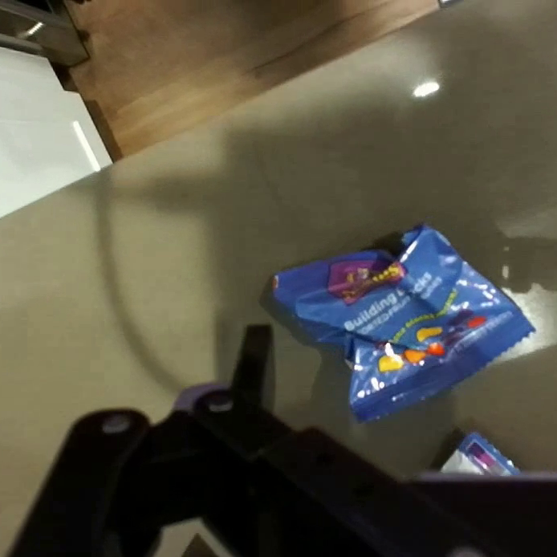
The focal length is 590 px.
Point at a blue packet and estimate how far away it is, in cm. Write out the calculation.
Location: (420, 319)
Edge pixels: (362, 251), (453, 384)
Apparent size = √((453 - 362)² + (384 - 251)²) = 161 px
Actual size ≈ 5.4 cm
Distance from the camera = focal length · actual size / apparent size = 590 · 5.4 / 161 = 19.8 cm
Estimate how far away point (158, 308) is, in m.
0.228
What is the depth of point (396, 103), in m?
0.201
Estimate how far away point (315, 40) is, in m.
0.978
